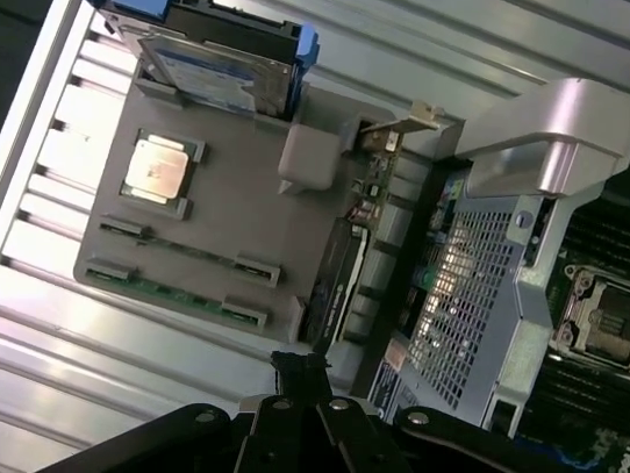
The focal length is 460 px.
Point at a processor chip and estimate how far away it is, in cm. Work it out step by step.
Position in the image: (155, 177)
Edge pixels: (148, 198), (167, 141)
Apparent span = √((167 − 148)² + (198 − 141)²) = 60 px
Physical span ≈ 4.8 cm
Depth = focal length × physical span ÷ apparent span = 460 × 4.8 ÷ 60 = 36.8 cm
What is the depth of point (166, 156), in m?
0.358
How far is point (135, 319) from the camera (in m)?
0.373
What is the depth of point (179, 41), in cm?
23.7
